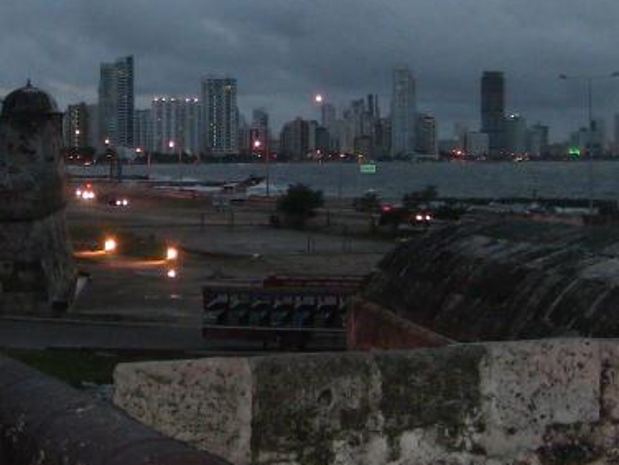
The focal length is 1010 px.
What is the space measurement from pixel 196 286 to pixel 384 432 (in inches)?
945

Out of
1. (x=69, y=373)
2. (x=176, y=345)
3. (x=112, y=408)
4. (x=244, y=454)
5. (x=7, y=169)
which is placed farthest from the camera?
(x=7, y=169)

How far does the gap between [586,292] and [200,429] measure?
3.64 metres

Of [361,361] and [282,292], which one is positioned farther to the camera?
[282,292]

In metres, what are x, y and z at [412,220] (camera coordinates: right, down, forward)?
(5.25, -0.65, 53.15)

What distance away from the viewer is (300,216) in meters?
56.3

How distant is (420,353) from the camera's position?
392 cm

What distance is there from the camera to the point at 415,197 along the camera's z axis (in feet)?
255

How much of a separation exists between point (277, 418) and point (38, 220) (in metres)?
19.6

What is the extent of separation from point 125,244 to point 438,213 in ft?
81.2

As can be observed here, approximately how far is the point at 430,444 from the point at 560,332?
109 inches

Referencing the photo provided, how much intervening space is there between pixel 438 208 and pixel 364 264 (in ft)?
101

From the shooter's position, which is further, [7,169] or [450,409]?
[7,169]

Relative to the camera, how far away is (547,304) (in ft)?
22.2

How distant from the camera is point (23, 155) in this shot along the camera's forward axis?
2984cm

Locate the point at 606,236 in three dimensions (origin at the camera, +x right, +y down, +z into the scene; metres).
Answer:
(2.11, 0.02, 7.51)

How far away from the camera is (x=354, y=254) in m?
38.2

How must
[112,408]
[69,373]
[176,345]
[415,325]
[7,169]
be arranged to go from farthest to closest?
[7,169], [176,345], [69,373], [415,325], [112,408]

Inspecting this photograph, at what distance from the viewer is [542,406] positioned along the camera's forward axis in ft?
13.0

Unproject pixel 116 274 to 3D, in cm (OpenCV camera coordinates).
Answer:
(-583, 128, 3006)

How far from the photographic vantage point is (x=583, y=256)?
715 centimetres

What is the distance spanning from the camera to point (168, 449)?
7.68 ft

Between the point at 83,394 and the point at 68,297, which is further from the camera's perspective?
the point at 68,297
